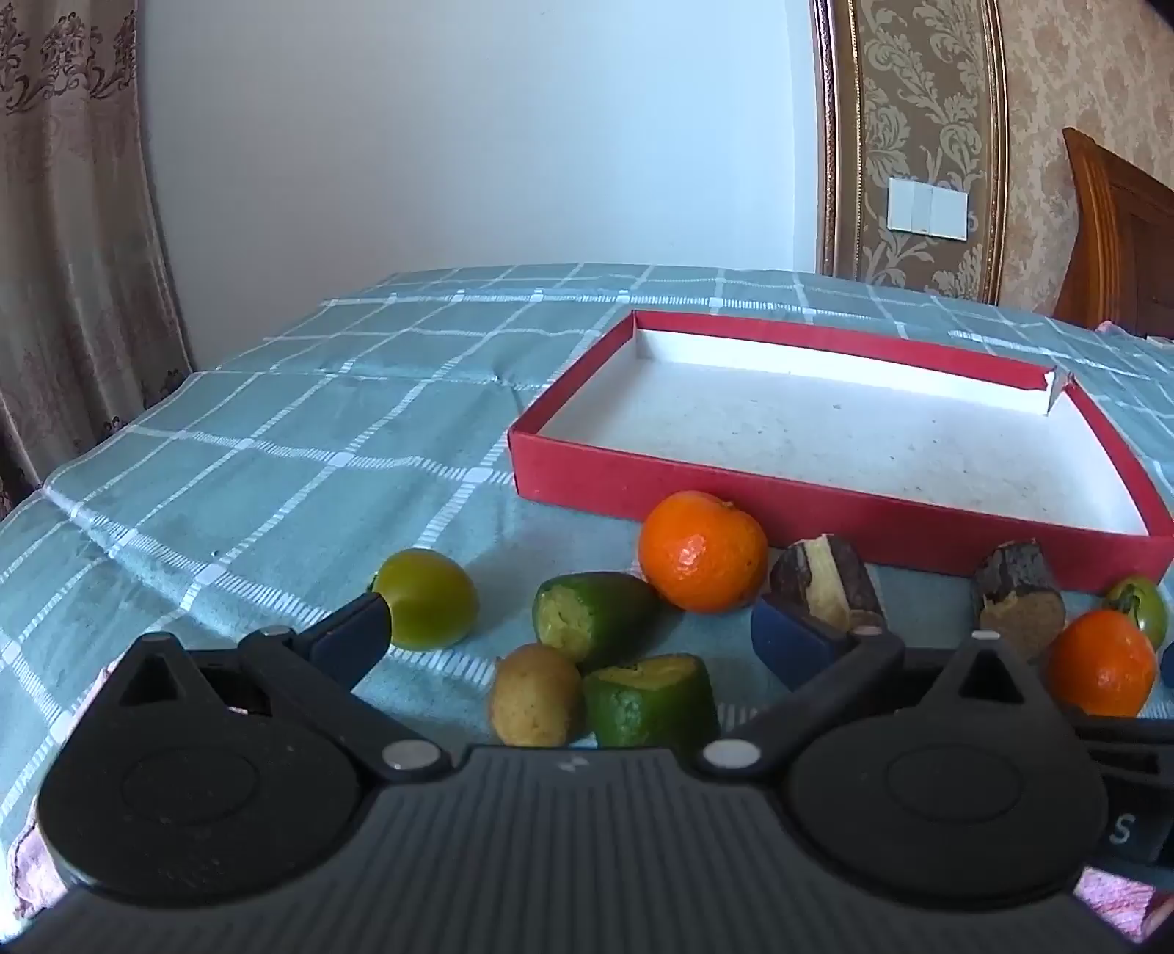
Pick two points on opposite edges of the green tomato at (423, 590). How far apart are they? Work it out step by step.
Physical size ~ 3.3 cm
Opposite edges: (406, 549), (446, 646)
Apparent size = sqrt((446 - 406)**2 + (646 - 549)**2) = 105 px
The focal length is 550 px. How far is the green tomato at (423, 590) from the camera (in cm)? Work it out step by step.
Distance = focal length * physical size / apparent size = 550 * 3.3 / 105 = 17.3 cm
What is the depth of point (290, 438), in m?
0.315
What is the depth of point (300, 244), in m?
0.841
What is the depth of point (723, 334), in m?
0.348
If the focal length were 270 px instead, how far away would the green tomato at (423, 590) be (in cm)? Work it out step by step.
Distance = focal length * physical size / apparent size = 270 * 3.3 / 105 = 8.5 cm
